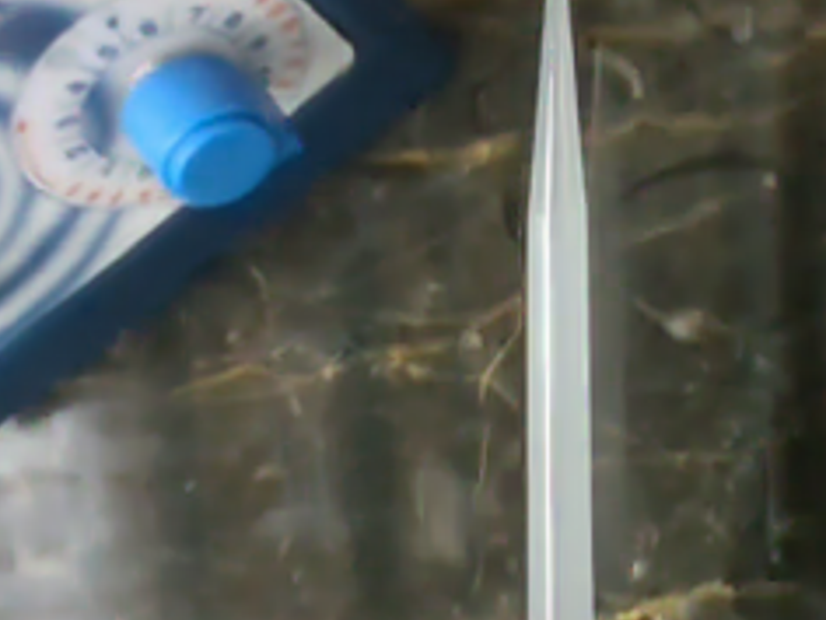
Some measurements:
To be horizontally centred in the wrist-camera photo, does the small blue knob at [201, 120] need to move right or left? Right
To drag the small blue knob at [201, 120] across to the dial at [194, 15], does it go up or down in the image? Up
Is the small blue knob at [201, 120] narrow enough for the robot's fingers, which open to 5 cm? Yes
